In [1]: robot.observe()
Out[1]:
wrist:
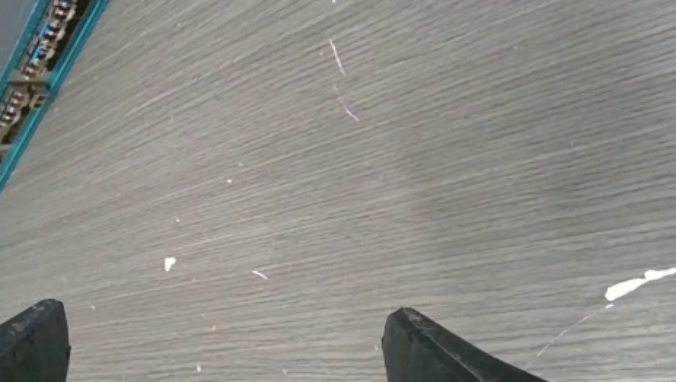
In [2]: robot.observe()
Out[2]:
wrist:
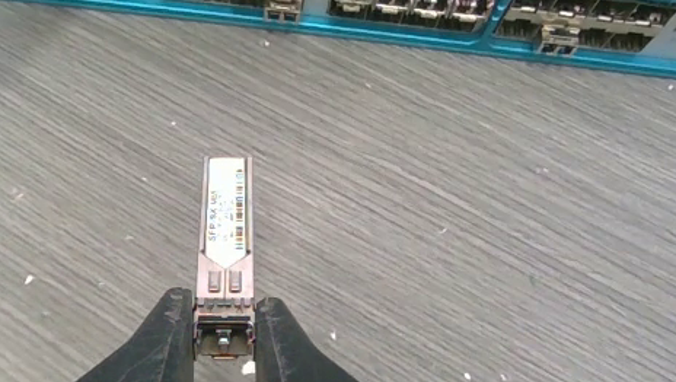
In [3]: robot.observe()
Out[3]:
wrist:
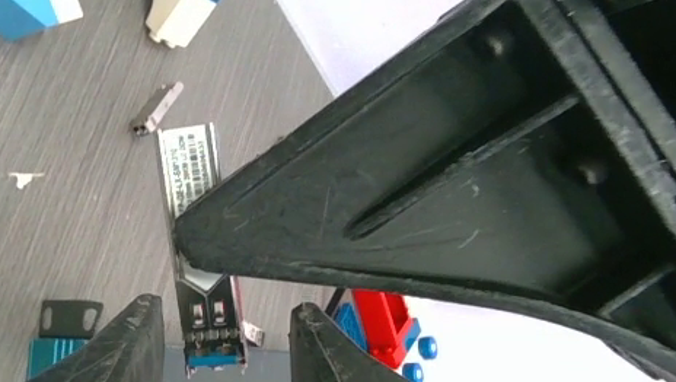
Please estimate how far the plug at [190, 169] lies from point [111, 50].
About 29.7 cm, straight-line.
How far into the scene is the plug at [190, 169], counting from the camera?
Maybe 13.3 cm.
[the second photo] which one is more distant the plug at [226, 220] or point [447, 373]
The farther one is point [447, 373].
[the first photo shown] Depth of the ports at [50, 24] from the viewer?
The camera is 33.2 cm from the ports at [50, 24].
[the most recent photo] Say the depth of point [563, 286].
13.6 cm, roughly.
